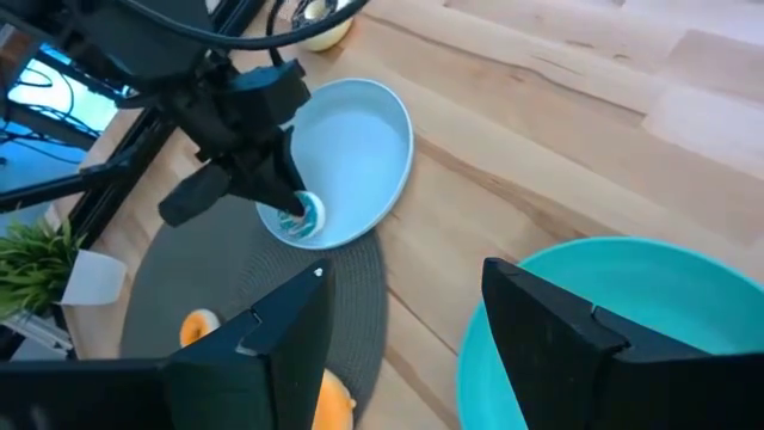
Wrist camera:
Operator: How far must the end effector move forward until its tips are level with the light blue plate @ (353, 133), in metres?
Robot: 0.315 metres
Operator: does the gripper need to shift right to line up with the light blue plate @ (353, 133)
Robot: no
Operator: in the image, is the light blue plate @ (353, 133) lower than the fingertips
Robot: no
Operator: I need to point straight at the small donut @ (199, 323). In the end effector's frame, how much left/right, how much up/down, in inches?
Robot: left: 7.9 inches, down: 7.7 inches
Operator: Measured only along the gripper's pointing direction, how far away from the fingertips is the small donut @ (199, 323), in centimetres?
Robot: 24.3 centimetres
